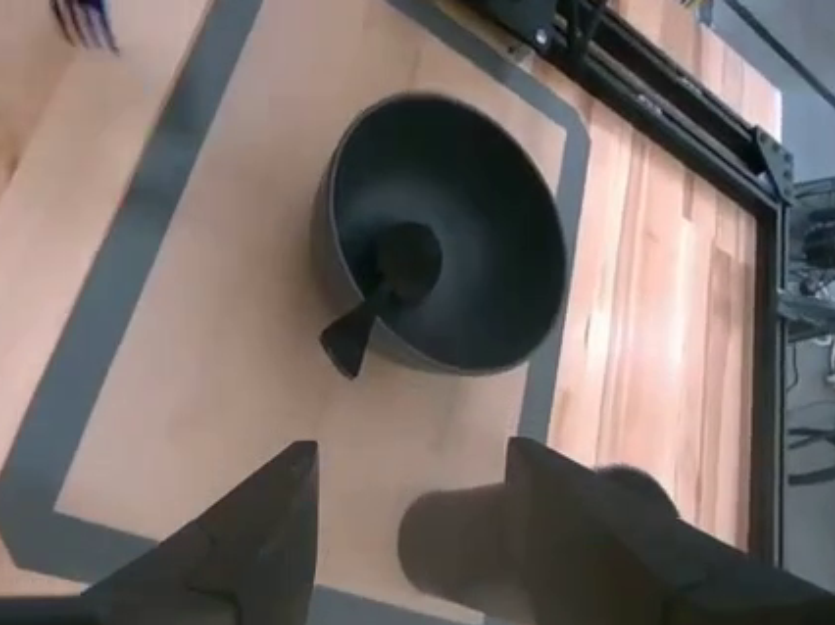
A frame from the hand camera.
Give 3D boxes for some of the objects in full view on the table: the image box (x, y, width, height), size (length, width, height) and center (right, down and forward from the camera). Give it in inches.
1. black bowl: [312, 94, 256, 280], [6.0, 5.7, 2.9], [0.1, -1.2, 14.1] in

